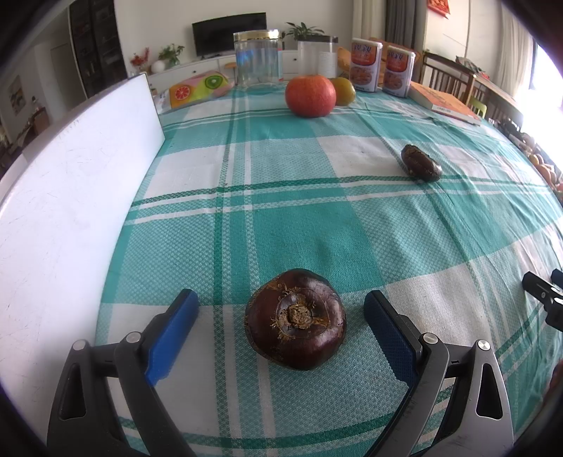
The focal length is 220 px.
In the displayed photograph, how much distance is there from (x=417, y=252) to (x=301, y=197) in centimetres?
9.5

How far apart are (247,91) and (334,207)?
0.33 m

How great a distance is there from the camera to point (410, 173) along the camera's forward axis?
0.579 feet

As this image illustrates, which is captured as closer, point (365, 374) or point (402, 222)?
point (365, 374)

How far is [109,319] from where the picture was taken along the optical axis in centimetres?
10.3

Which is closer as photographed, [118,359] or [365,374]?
[118,359]

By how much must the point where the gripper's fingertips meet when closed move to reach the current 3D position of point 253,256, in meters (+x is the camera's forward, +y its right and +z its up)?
(0.002, -0.015, 0.020)

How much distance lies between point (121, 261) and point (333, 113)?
0.30 metres

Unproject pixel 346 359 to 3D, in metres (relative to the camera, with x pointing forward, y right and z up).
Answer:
(0.093, 0.034, -0.064)

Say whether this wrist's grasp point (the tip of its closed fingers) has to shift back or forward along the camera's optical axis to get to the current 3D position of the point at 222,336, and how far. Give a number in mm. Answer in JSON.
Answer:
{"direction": "back", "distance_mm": 28}

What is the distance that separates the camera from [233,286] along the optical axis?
12.0 cm

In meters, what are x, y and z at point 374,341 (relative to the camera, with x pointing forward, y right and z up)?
(0.097, 0.051, -0.058)

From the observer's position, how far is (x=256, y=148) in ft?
0.69

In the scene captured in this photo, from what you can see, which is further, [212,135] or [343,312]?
[212,135]

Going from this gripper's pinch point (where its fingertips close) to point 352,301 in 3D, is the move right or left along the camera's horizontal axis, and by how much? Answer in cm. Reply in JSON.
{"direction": "right", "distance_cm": 4.1}

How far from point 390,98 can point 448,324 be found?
43.8 centimetres

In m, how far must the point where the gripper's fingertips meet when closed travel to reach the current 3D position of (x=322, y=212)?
0.06

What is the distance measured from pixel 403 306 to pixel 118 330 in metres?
0.17

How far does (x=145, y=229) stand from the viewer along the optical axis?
0.15 metres

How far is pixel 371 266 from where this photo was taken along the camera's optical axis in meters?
0.12

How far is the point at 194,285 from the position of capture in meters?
0.12

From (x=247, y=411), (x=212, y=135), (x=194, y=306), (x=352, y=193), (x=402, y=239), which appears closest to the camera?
(x=247, y=411)

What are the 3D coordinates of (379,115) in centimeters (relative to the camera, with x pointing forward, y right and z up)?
(27.4, 15.5, 18.2)

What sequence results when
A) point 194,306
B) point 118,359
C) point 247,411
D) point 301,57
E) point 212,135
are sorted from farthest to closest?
point 301,57 → point 212,135 → point 194,306 → point 247,411 → point 118,359

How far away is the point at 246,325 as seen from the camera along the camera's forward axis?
85 millimetres

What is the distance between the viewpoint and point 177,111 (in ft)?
1.01

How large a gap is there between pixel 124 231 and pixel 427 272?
0.23 m
